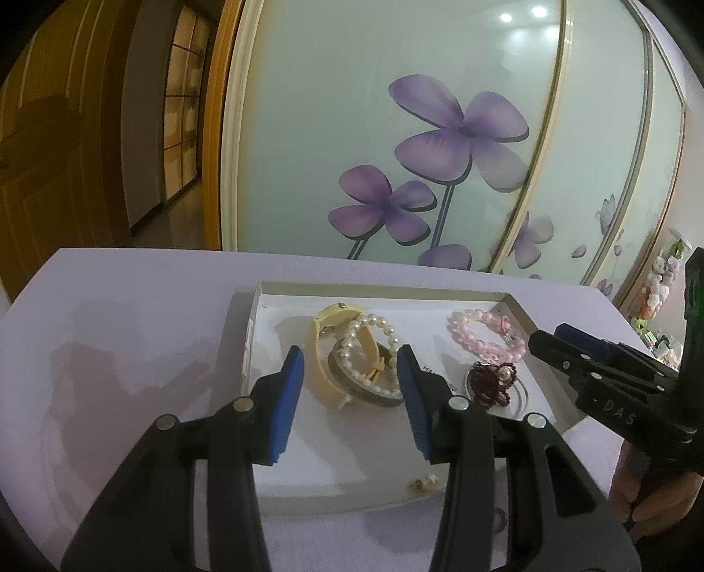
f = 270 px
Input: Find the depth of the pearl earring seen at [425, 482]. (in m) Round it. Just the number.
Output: 0.14
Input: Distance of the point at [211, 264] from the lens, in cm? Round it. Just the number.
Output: 28
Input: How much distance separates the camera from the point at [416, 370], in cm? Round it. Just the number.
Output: 10
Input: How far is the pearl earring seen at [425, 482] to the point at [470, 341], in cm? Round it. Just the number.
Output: 15
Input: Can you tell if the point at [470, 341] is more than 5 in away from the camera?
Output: yes
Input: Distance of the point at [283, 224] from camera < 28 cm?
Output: no
